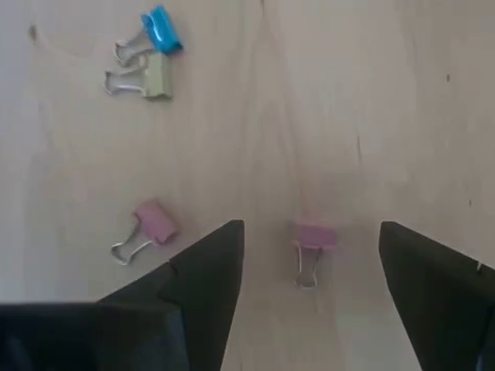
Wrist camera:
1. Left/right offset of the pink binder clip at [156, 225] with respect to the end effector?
5.6 centimeters to the left.
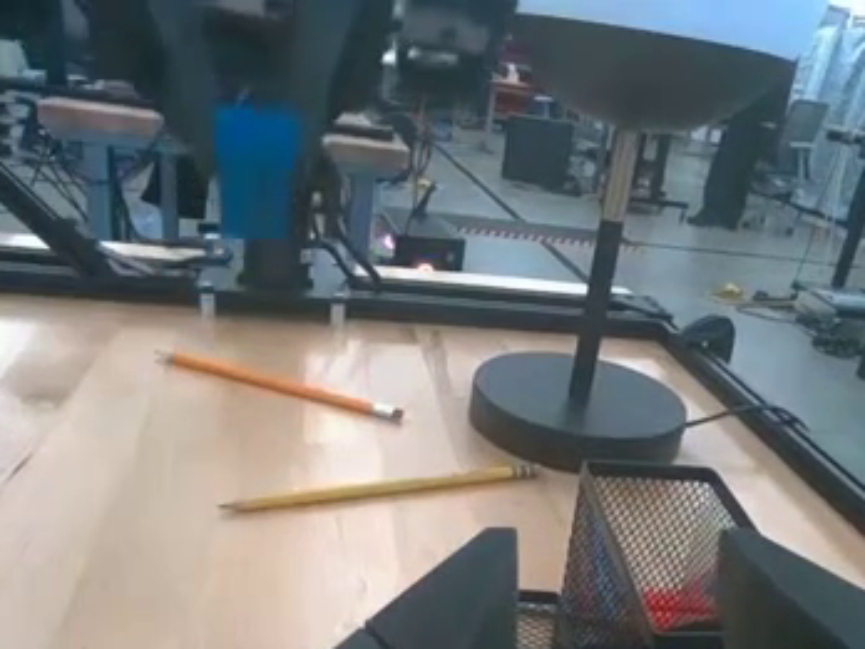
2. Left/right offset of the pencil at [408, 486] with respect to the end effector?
7.8 centimeters to the left.
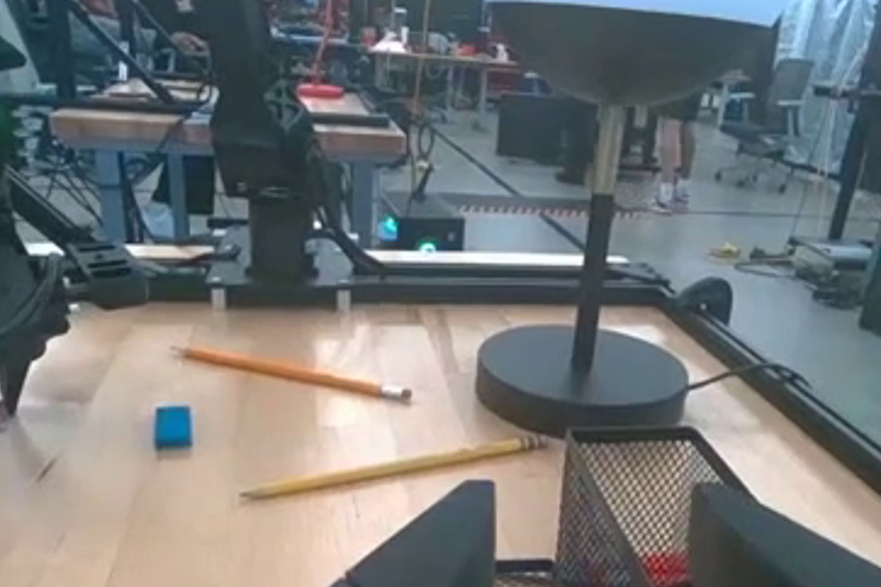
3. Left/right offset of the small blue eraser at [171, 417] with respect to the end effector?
21.8 centimeters to the left.
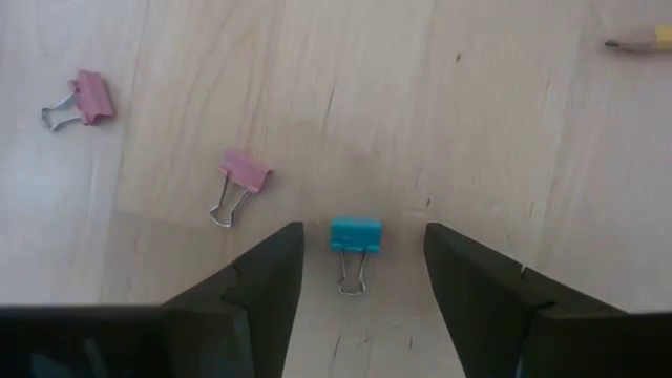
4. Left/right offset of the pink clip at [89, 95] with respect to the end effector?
9.1 centimeters to the left.
